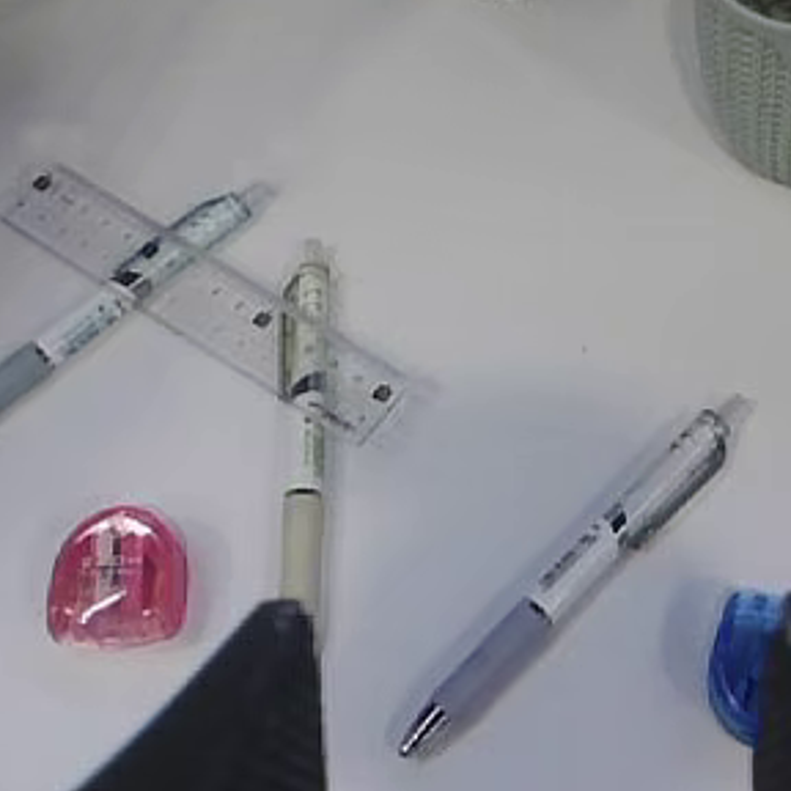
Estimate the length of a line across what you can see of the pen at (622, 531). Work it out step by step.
Physical size ≈ 15.2 cm
Edge pixels: (404, 754), (748, 403)
Apparent size = sqrt((748 - 404)^2 + (754 - 403)^2) = 491 px
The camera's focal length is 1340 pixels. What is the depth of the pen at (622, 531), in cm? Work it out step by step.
Depth = focal length * physical size / apparent size = 1340 * 15.2 / 491 = 41.5 cm
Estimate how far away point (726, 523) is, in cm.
41.3
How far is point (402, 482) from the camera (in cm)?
42.5
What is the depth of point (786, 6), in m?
0.489
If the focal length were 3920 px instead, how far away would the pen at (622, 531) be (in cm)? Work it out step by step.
Depth = focal length * physical size / apparent size = 3920 * 15.2 / 491 = 121.4 cm
